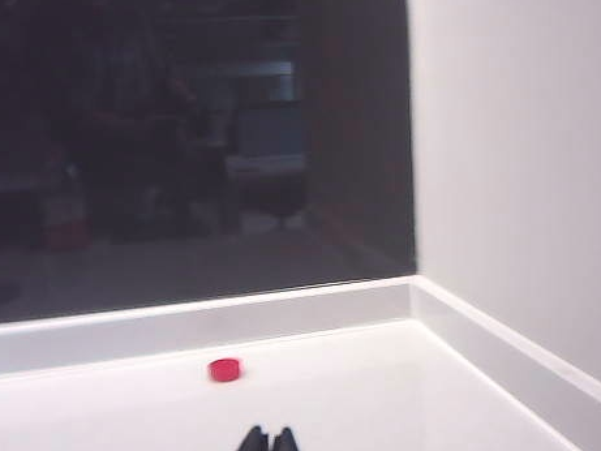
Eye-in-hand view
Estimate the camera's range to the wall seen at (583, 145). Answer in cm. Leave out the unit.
43.9
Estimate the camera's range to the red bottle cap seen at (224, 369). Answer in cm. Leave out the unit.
61.0
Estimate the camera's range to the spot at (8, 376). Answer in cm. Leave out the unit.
64.0
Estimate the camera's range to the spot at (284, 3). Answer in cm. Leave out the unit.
67.0
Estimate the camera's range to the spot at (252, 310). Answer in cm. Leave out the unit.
68.9
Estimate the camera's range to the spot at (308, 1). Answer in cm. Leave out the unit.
67.6
